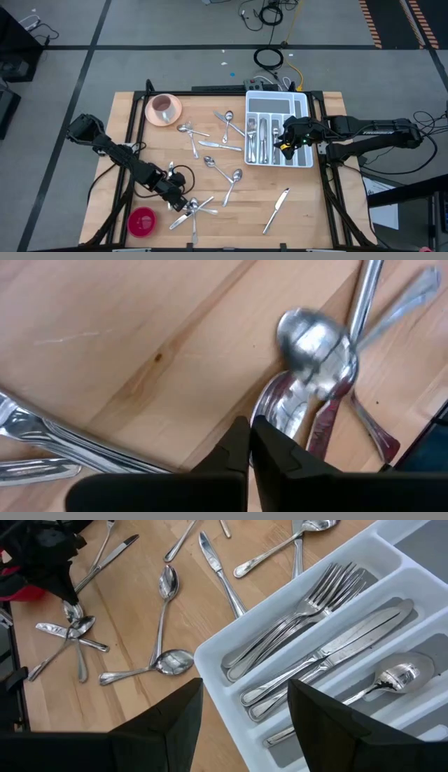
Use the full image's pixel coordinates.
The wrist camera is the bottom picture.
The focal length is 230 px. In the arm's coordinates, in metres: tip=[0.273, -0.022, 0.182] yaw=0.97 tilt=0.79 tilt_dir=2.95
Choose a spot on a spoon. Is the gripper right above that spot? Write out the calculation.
Spoon: pixel (392, 677)
Spot straight below the gripper: (291, 712)
Offset right in the image ≈ 0.106 m
Offset up in the image ≈ 0.030 m
Image right, in the arm's axes = (cos(yaw), sin(yaw)) = (cos(0.97), sin(0.97)) = (0.565, 0.825)
Image up, in the arm's axes = (-sin(yaw), cos(yaw)) = (-0.825, 0.565)
Move = offset right · image right + offset up · image up = 0.106 · (0.565, 0.825) + 0.030 · (-0.825, 0.565) = (0.035, 0.104) m
Goal = tip + move = (0.273, -0.022) + (0.035, 0.104) = (0.308, 0.082) m
Length of the move = √(0.035² + 0.104²) = 0.110 m
Lined up (within 0.02 m)? 0.110 ≥ 0.02, so no
